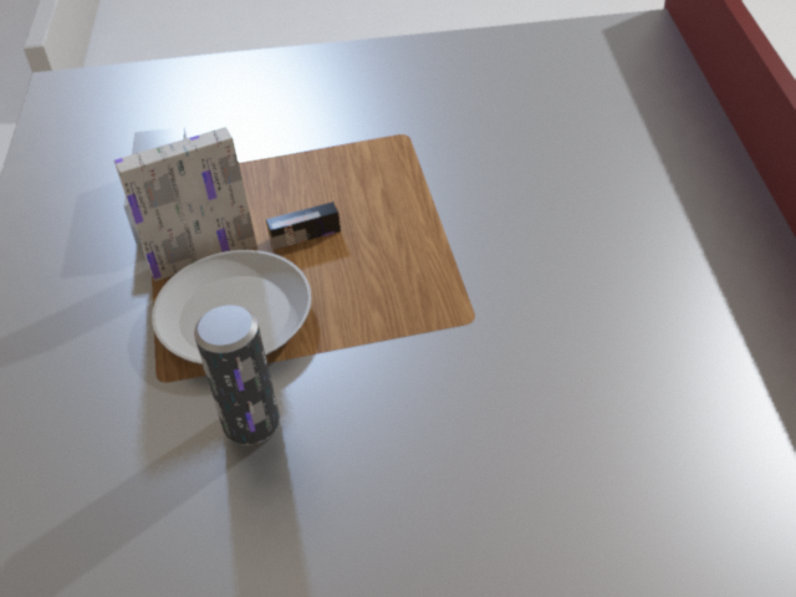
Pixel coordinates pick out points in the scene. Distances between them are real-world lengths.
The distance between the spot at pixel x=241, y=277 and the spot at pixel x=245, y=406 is 22.5cm.
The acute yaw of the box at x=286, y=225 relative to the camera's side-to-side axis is 19 degrees.
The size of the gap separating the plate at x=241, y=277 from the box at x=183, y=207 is 1.1cm.
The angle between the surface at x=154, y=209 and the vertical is 0 degrees.
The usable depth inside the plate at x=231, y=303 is 1.5cm.
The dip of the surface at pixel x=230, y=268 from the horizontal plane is 29 degrees.
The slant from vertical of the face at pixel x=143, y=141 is 90 degrees.
